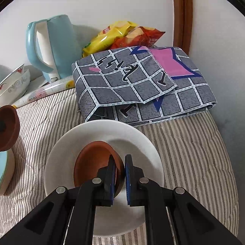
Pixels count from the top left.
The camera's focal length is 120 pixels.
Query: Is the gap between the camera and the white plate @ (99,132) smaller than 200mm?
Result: Yes
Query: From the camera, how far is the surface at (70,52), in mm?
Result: 253
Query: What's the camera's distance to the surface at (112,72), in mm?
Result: 210
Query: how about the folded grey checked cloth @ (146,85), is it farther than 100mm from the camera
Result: Yes
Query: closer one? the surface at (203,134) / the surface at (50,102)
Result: surface at (203,134)
